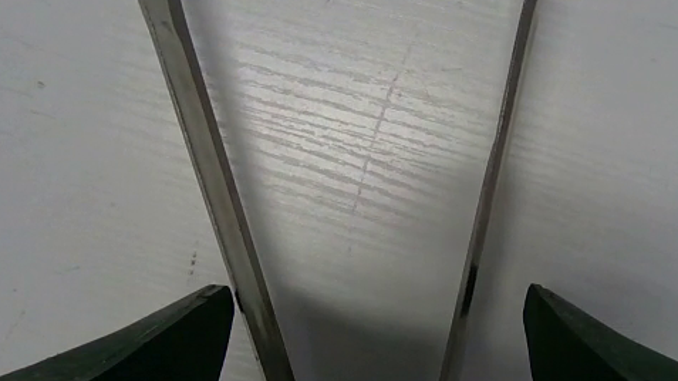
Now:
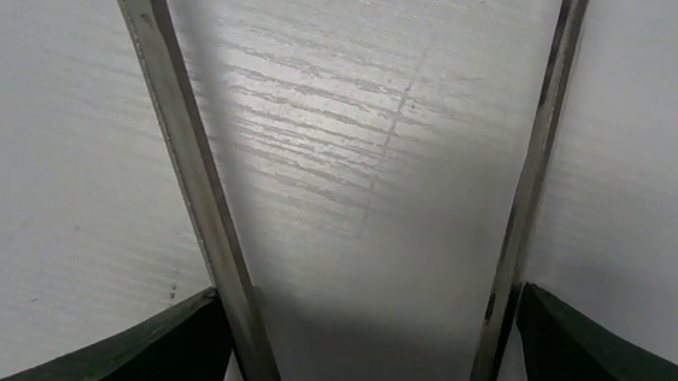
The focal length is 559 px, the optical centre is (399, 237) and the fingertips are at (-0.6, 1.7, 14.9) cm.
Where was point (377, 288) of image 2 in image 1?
[370, 255]
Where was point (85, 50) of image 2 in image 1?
[121, 52]
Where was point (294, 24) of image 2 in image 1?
[297, 26]
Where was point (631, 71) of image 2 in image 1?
[592, 61]
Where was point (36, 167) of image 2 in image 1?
[80, 152]
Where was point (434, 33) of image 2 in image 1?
[417, 30]
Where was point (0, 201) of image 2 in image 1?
[50, 182]
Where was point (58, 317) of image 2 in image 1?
[98, 282]
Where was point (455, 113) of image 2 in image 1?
[436, 99]
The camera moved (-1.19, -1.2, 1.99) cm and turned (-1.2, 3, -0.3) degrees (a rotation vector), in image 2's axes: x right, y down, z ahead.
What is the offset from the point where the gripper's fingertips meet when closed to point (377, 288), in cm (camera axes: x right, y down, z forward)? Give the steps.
In image 1: (370, 255)
Lens distortion: small
With the camera's turn undone = (370, 255) rotated by (1.2, -3, 0.3) degrees = (341, 243)
Parallax in y = 243 - 288 = -45 px
Pixels from centre = 243 - 237 = 6 px
Depth = (focal length × move down - pixels from centre × move ahead) / parallax = (559 × (-1.2) - 6 × 1.99) / (-45) = (-670.8 - 11.94) / (-45) = -682.74 / (-45) = 15.2 cm
Right of the camera = (x - centre x) × depth / focal length = (377 - 399) × 15.2 / 559 = -0.6 cm
Down from the camera = (y - centre y) × depth / focal length = (288 - 237) × 15.2 / 559 = 1.4 cm
From the fingertips = (right, down, depth) - fingertips = (-0.6, 1.4, 15.2) - (-0.6, 1.7, 14.9) = (0.0, -0.3, 0.3) cm
Would the fingertips close on that exact spot? yes
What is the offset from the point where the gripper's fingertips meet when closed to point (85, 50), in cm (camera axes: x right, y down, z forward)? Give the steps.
In image 1: (121, 52)
Lens distortion: small
With the camera's turn undone = (121, 52) rotated by (1.2, -3, 0.3) degrees = (82, 32)
Parallax in y = 32 - 50 = -18 px
Pixels from centre = 32 - 237 = -205 px
Depth = (focal length × move down - pixels from centre × move ahead) / parallax = (559 × (-1.2) - (-205) × 1.99) / (-18) = (-670.8 - (-407.95)) / (-18) = -262.85 / (-18) = 14.6 cm
Right of the camera ≈ -8.3 cm
Down from the camera ≈ -5.0 cm
From the fingertips = (right, down, depth) - fingertips = (-8.3, -5.0, 14.6) - (-0.6, 1.7, 14.9) = (-7.7, -6.7, -0.3) cm
Would the fingertips close on that exact spot? no
